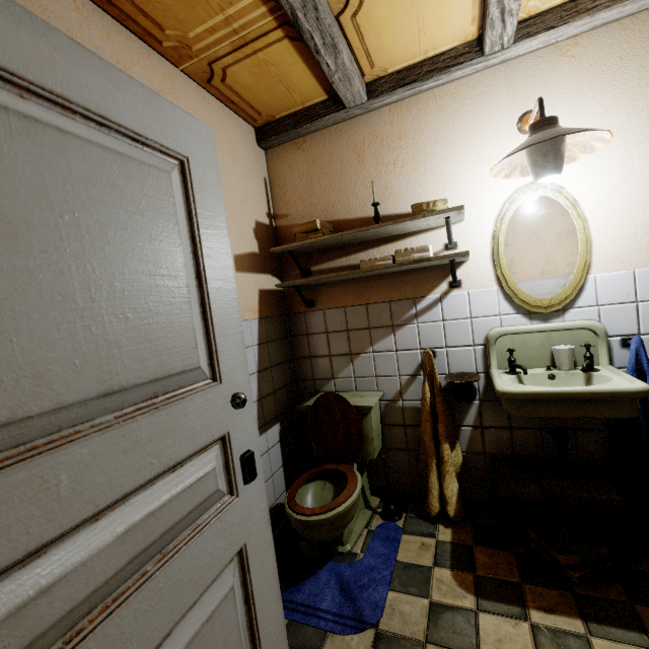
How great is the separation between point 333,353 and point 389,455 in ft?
2.91

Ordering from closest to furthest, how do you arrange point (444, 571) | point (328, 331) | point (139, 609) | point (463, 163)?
point (139, 609), point (444, 571), point (463, 163), point (328, 331)

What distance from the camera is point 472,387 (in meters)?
2.16

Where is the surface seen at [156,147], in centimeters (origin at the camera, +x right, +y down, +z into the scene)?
(-46, -48, 89)

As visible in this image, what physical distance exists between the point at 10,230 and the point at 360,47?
6.76 feet

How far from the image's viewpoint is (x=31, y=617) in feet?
1.78

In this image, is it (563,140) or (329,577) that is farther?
(329,577)

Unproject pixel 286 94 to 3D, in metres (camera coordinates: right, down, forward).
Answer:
(-0.25, -1.54, 2.18)

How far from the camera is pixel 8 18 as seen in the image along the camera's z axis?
1.96 ft

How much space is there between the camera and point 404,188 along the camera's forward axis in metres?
2.24

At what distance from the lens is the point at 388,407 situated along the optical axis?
2436mm

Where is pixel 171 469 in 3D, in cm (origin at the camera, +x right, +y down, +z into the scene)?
(-39, 37, 84)

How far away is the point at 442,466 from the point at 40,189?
7.52 ft

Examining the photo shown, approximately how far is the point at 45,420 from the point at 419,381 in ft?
6.95

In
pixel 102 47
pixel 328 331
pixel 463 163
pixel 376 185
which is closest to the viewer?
pixel 102 47

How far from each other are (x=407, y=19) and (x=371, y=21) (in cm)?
19

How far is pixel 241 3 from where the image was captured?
1505 millimetres

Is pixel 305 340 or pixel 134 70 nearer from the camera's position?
pixel 134 70

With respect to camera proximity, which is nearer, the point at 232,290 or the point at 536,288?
the point at 232,290

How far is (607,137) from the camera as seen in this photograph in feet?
5.10

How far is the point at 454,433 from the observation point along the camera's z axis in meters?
2.19

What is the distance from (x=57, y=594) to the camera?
578 millimetres

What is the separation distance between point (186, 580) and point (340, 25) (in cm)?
241
